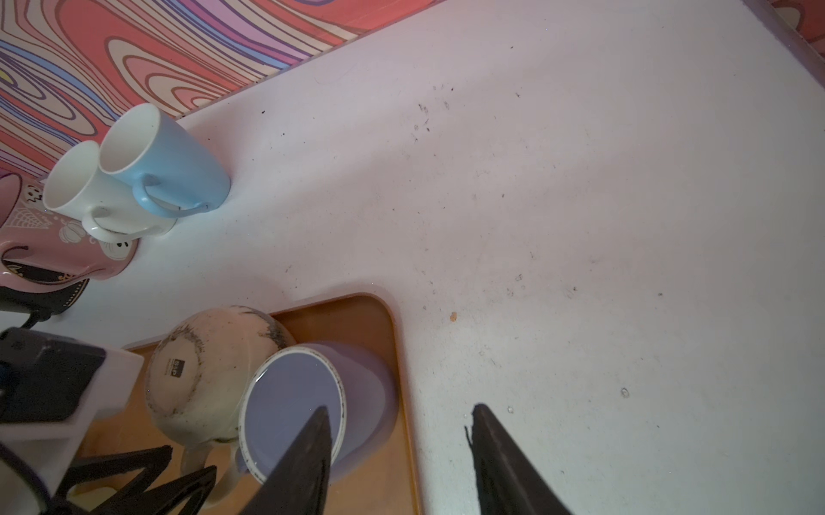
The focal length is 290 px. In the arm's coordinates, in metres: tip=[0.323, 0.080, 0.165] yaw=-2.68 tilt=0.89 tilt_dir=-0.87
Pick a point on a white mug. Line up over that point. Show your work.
White mug: at (87, 195)
Going straight down, the gripper lands at: (451, 400)
Error right in the image ≈ -0.358 m
Error up in the image ≈ 0.178 m
Image right, in the arm's axes = (cos(yaw), sin(yaw)) = (cos(-2.68), sin(-2.68)) = (-0.895, -0.445)
Image up, in the arm's axes = (-sin(yaw), cos(yaw)) = (0.445, -0.895)
Move = error right × image right + error up × image up = -0.358 × (-0.895, -0.445) + 0.178 × (0.445, -0.895) = (0.400, 0.000) m
Target = tip + move = (0.323, 0.080) + (0.400, 0.000) = (0.723, 0.080) m
Distance to move = √(0.400² + 0.000²) = 0.400 m
Lined up before the move (within 0.02 m)? 0.400 ≥ 0.02, so no
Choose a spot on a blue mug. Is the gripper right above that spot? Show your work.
Blue mug: at (153, 156)
Going straight down, the gripper lands at: (451, 400)
Error right in the image ≈ -0.279 m
Error up in the image ≈ 0.209 m
Image right, in the arm's axes = (cos(yaw), sin(yaw)) = (cos(-2.68), sin(-2.68)) = (-0.895, -0.445)
Image up, in the arm's axes = (-sin(yaw), cos(yaw)) = (0.445, -0.895)
Move = error right × image right + error up × image up = -0.279 × (-0.895, -0.445) + 0.209 × (0.445, -0.895) = (0.343, -0.063) m
Target = tip + move = (0.323, 0.080) + (0.343, -0.063) = (0.666, 0.017) m
Distance to move = √(0.343² + (-0.063)²) = 0.349 m
Lined up (within 0.02 m)? 0.349 ≥ 0.02, so no
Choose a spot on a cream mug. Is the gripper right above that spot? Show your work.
Cream mug: at (204, 363)
Going straight down, the gripper lands at: (451, 400)
Error right in the image ≈ -0.166 m
Error up in the image ≈ 0.022 m
Image right, in the arm's axes = (cos(yaw), sin(yaw)) = (cos(-2.68), sin(-2.68)) = (-0.895, -0.445)
Image up, in the arm's axes = (-sin(yaw), cos(yaw)) = (0.445, -0.895)
Move = error right × image right + error up × image up = -0.166 × (-0.895, -0.445) + 0.022 × (0.445, -0.895) = (0.158, 0.054) m
Target = tip + move = (0.323, 0.080) + (0.158, 0.054) = (0.481, 0.134) m
Distance to move = √(0.158² + 0.054²) = 0.167 m
Lined up (within 0.02 m)? 0.167 ≥ 0.02, so no
